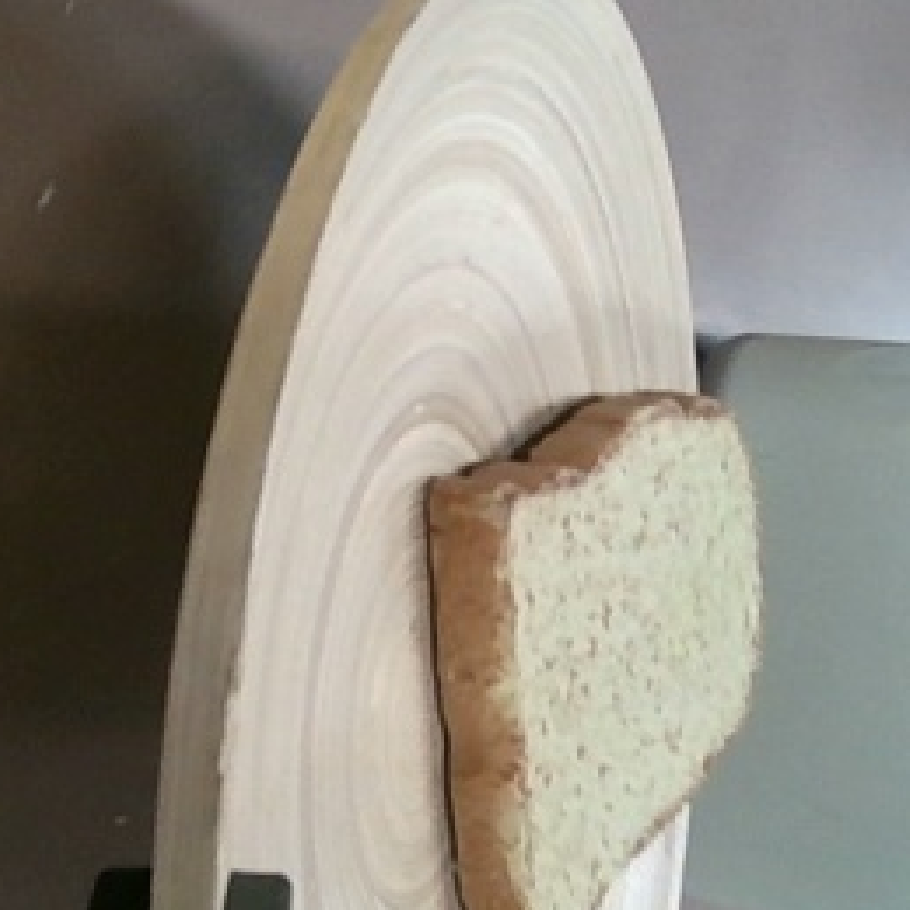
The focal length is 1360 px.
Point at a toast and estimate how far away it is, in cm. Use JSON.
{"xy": [614, 673], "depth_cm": 31.0}
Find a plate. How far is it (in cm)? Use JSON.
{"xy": [439, 306], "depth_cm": 25.4}
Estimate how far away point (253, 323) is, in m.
0.16
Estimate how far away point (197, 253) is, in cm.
30.4
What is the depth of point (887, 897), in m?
0.51
